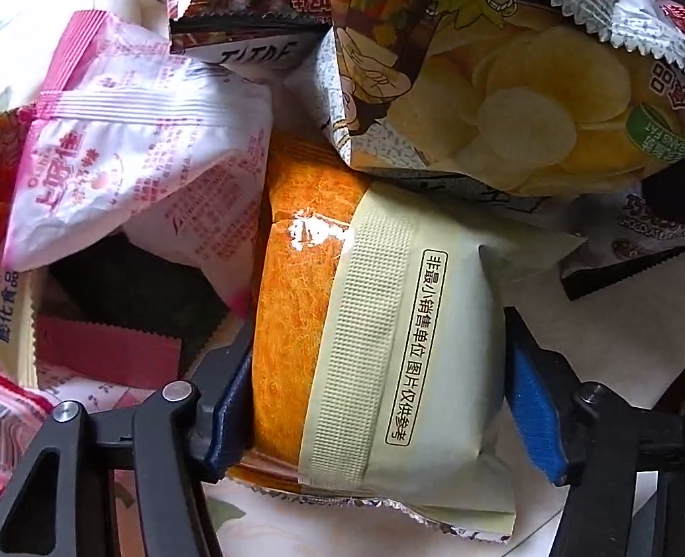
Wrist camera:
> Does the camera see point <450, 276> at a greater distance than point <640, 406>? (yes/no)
No.
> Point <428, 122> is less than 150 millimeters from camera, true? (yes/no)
Yes.
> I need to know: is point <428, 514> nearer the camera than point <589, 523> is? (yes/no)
No.
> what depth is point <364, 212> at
86 millimeters.
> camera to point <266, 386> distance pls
83 millimeters.
